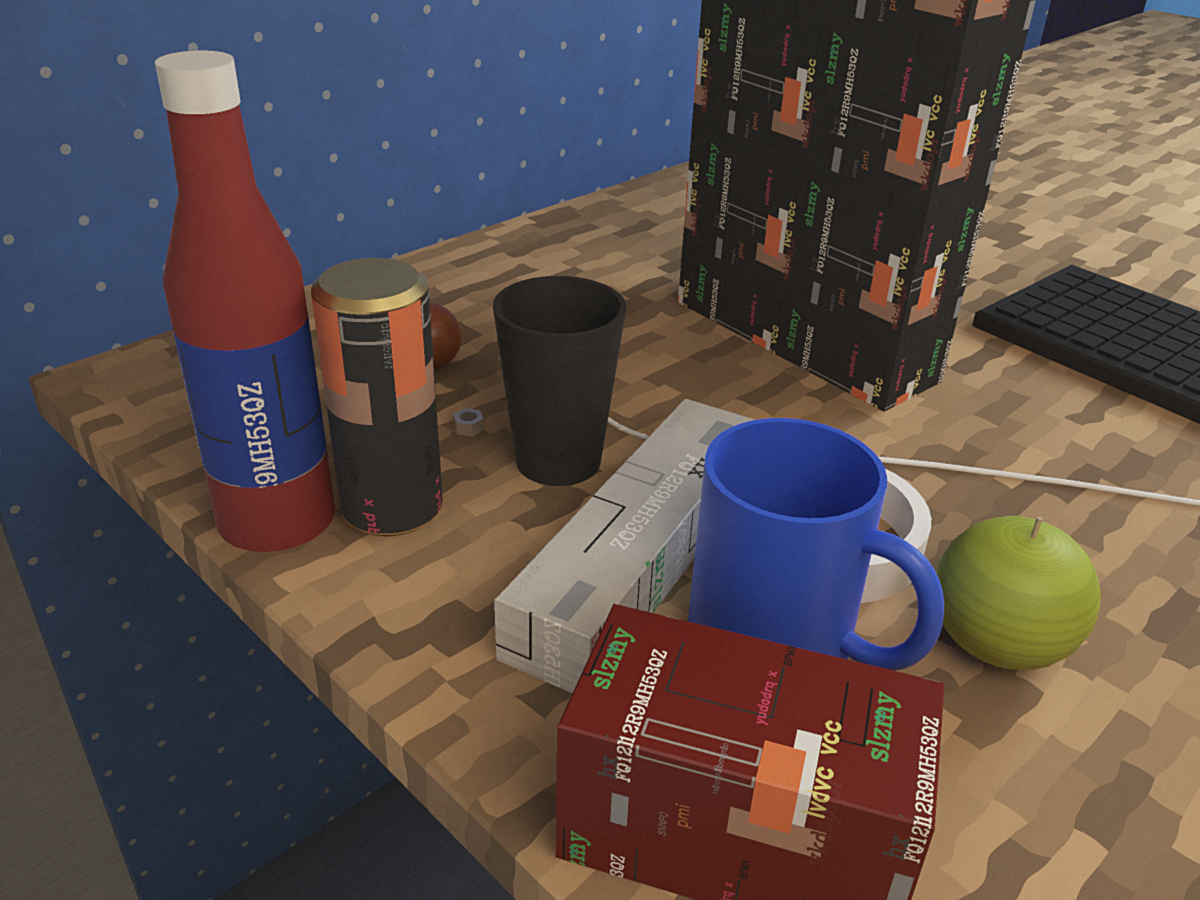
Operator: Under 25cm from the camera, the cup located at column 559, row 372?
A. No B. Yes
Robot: A. No
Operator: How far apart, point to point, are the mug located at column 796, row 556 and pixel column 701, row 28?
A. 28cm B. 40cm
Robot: B. 40cm
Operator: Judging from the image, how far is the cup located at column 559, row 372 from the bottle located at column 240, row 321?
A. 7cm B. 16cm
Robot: B. 16cm
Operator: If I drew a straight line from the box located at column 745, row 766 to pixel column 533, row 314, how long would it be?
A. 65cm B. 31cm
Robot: B. 31cm
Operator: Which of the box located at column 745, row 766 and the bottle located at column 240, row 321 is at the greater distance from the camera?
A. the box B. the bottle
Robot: B. the bottle
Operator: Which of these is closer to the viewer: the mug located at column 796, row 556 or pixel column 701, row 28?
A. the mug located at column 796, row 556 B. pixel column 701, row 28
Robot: A. the mug located at column 796, row 556
